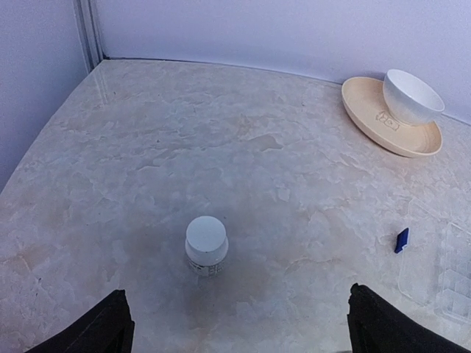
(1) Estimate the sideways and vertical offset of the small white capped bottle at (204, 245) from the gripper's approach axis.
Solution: 0.9 inches to the left / 1.3 inches down.
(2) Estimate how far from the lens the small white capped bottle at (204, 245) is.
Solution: 6.9 inches.
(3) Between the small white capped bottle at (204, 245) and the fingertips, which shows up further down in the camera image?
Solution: The fingertips.
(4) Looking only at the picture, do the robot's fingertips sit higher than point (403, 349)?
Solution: Yes.
